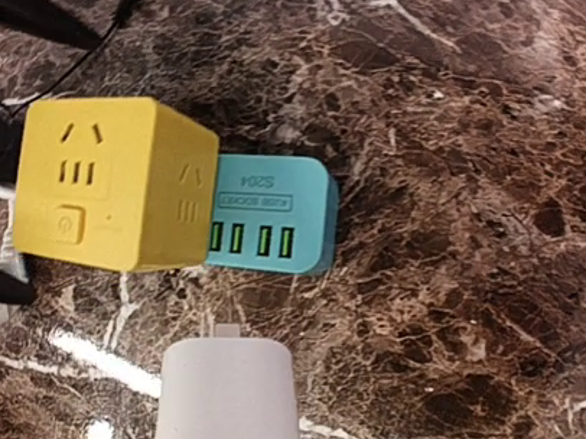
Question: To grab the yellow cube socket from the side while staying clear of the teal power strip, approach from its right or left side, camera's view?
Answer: Left.

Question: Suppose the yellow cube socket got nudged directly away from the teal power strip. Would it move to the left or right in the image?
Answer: Left.

